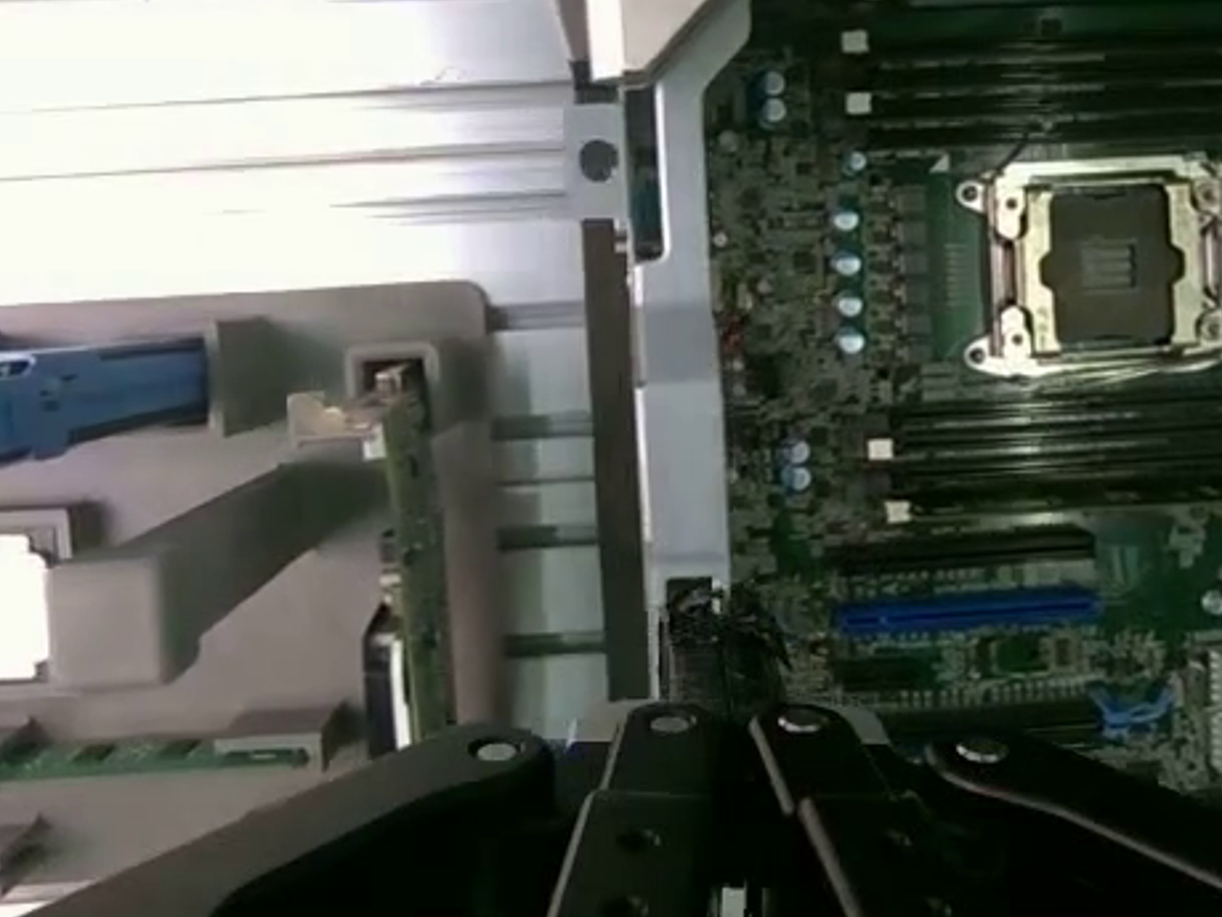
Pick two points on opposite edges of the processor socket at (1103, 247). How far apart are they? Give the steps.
Physical span ≈ 7.3 cm
Opposite edges: (1100, 161), (1108, 373)
Span in the image = √((1108 − 1100)² + (373 − 161)²) = 212 px
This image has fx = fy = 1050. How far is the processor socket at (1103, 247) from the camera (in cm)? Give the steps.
Depth = focal length × physical span ÷ span in the image = 1050 × 7.3 ÷ 212 = 36.2 cm
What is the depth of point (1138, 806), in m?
0.09
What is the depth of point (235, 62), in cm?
36.9
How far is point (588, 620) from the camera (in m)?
0.38
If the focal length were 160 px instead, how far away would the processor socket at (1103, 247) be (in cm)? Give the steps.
Depth = focal length × physical span ÷ span in the image = 160 × 7.3 ÷ 212 = 5.5 cm
